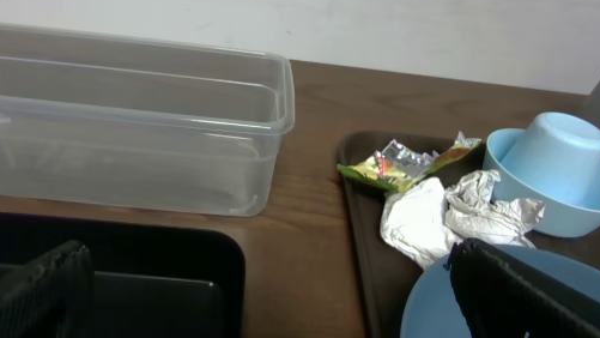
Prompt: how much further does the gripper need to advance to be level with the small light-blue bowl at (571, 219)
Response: For the fingertips to be even with the small light-blue bowl at (571, 219), the arm must advance 7.2 in.

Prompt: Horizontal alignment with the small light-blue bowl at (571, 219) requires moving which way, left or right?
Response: Horizontally, the small light-blue bowl at (571, 219) is offset from the gripper to the right.

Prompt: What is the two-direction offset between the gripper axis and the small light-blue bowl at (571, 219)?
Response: The sideways and vertical offset from the gripper's axis to the small light-blue bowl at (571, 219) is 9.9 in right and 5.6 in down.

